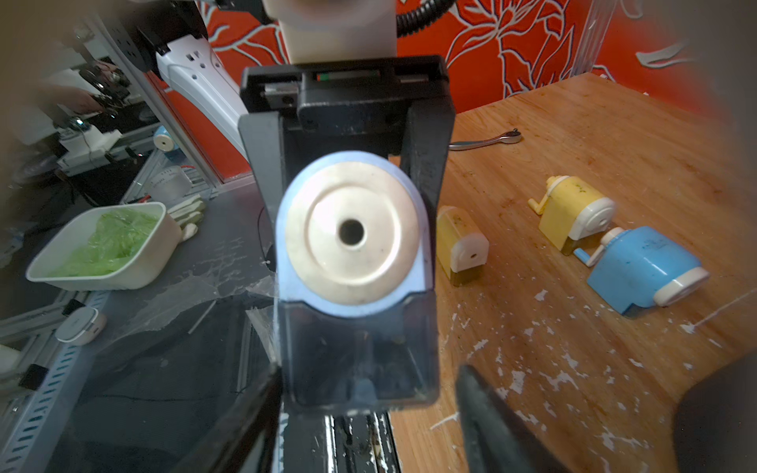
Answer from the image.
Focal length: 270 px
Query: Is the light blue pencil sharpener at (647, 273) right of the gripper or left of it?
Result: That's right.
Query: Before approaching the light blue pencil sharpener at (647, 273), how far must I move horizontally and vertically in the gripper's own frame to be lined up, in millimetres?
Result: The gripper should go 286 millimeters right and 72 millimeters down.
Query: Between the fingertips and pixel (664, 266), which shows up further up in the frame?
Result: In the frame, pixel (664, 266) appears further up.
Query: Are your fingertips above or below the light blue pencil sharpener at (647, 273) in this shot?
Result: In the shot, the fingertips are below the light blue pencil sharpener at (647, 273).
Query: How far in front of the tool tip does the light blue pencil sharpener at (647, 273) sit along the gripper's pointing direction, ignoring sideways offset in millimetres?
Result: 167 millimeters more.
